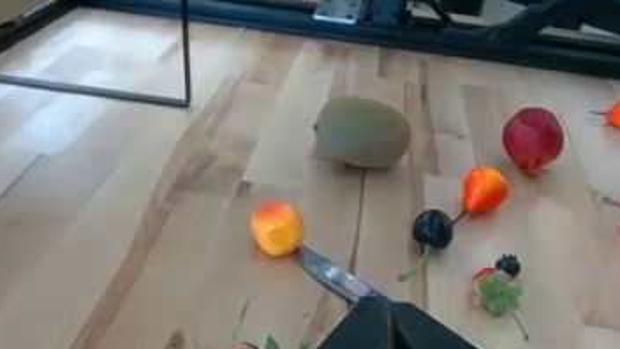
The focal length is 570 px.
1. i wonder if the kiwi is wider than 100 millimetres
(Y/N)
N
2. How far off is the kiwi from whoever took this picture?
approximately 414 millimetres
